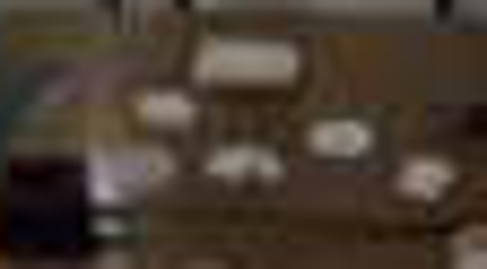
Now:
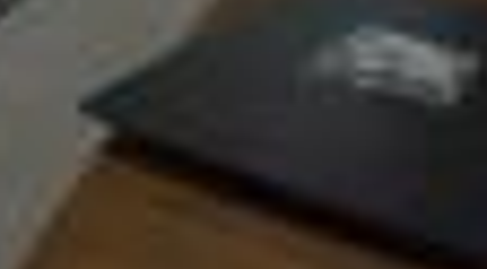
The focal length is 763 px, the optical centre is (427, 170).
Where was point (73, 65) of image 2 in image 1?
out of view
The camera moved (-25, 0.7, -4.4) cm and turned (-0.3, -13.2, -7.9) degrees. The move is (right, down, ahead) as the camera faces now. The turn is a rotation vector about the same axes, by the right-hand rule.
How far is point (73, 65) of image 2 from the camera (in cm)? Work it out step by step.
In image 1: out of view, so can't triangulate
Depth by eye: about 185.7 cm
